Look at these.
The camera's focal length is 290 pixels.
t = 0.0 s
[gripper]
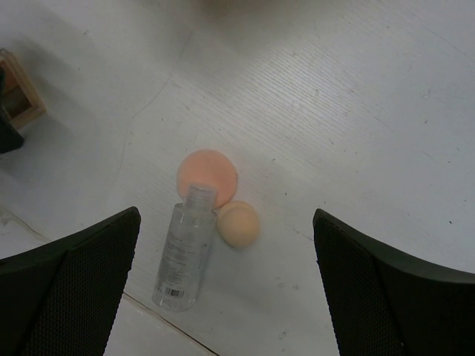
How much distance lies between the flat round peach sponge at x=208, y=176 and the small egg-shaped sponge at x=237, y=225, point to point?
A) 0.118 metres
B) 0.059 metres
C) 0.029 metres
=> B
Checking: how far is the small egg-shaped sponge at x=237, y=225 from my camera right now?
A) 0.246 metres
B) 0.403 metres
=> A
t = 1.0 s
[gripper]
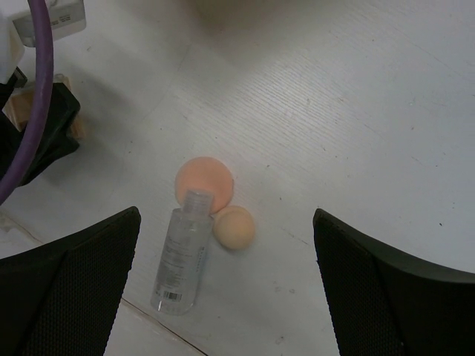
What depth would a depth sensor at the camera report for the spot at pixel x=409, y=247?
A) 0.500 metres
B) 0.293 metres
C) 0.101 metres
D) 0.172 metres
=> B
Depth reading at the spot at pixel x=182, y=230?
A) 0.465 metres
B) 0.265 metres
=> B
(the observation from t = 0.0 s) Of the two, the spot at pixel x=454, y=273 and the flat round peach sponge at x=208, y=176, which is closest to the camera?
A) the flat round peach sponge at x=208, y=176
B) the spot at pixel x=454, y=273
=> B
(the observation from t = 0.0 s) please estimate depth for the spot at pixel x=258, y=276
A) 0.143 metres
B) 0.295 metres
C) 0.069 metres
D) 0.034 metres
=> B
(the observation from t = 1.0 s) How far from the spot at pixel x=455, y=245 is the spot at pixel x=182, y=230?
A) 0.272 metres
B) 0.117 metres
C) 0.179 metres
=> A
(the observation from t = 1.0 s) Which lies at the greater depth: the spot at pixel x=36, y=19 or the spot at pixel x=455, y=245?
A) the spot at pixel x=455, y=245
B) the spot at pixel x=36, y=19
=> A
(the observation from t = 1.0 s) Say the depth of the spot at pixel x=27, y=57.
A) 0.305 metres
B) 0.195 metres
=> A
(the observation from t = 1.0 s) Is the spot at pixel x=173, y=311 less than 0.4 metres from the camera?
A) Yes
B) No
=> A
